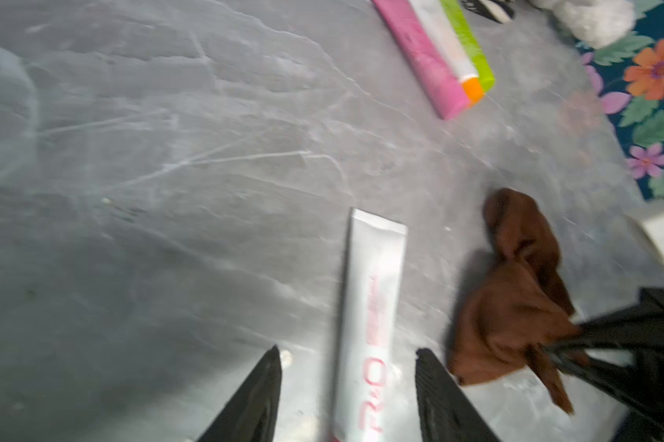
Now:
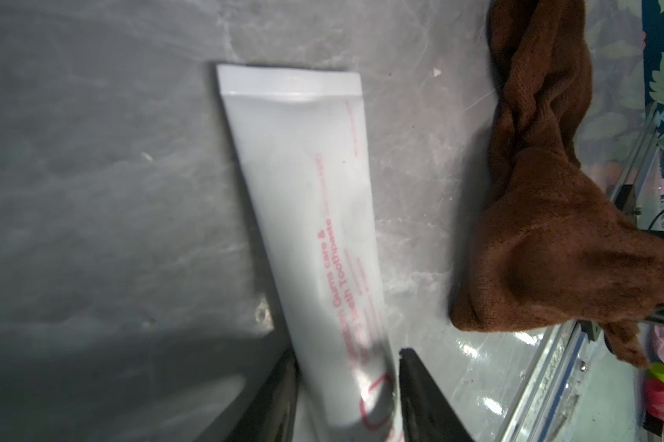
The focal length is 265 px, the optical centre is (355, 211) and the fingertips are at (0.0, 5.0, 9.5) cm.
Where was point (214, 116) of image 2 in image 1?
[346, 227]
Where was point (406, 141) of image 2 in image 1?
[427, 259]
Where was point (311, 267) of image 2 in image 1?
[362, 288]
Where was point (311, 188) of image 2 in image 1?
[372, 257]
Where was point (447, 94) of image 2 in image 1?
[454, 240]
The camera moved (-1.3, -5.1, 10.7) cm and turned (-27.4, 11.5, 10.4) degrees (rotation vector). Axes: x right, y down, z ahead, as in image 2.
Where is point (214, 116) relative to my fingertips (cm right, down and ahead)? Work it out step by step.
In image 1: (346, 227)
Lens distortion: small
Corrected for the turn = (346, 227) rotated by (27.4, -11.5, -10.4) degrees = (278, 99)
Parallax in x = 278 - 214 = 64 px
Pixels from centre = 278 - 355 = -77 px
Depth = (focal length * move right - pixels from centre * move ahead) / parallax = (265 * (-1.3) - (-77) * 10.7) / 64 = (-344.5 - (-823.9)) / 64 = 479.4 / 64 = 7.5 cm
Right of the camera ~ -4.0 cm
Down from the camera ~ -2.5 cm
From the fingertips = (right, down, depth) - fingertips = (-4.0, -2.5, 7.5) - (0.0, 5.0, 9.5) = (-4.0, -7.5, -2.0) cm
Would the fingertips close on that exact spot? no
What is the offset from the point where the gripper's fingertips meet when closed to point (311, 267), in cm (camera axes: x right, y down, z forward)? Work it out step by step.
In image 1: (362, 288)
Lens distortion: small, but non-square pixels can throw off triangulation
Depth by eye ~ 8.8 cm
Right of the camera ~ -1.5 cm
Down from the camera ~ 1.7 cm
From the fingertips = (right, down, depth) - fingertips = (-1.5, 1.7, 8.8) - (0.0, 5.0, 9.5) = (-1.5, -3.3, -0.7) cm
Would the fingertips close on that exact spot? no
